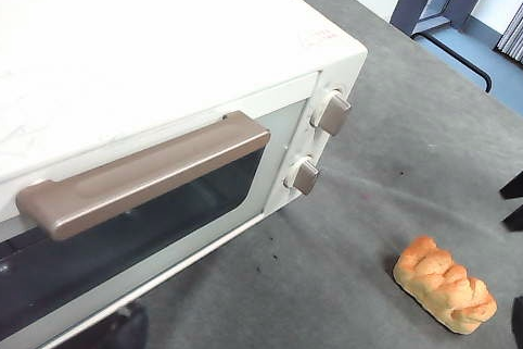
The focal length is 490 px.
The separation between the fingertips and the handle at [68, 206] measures 14.7 cm.
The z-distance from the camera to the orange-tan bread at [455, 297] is 48.1 cm.
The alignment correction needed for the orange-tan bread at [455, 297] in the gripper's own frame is 11.9 cm to the right and 19.1 cm down.
